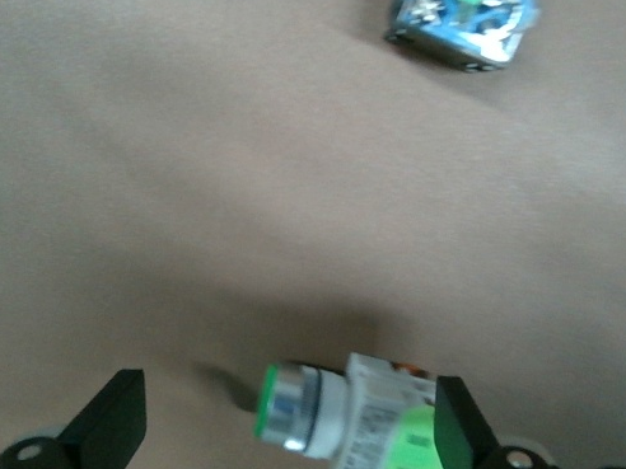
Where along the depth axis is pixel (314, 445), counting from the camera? 15.6 cm
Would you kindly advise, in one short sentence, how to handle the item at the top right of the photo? Please lift it gently by its sides, as it may have delicate parts.
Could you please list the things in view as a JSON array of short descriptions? ["white and green item with a shiny metallic end", "blue boxy item with a dark base", "two black gripper jaws", "plain beige-brown surface"]
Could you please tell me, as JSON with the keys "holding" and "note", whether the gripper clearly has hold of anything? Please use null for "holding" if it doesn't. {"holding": null, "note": "The jaws are open with an item lying between them, next to the right jaw; it is unclear whether they touch."}
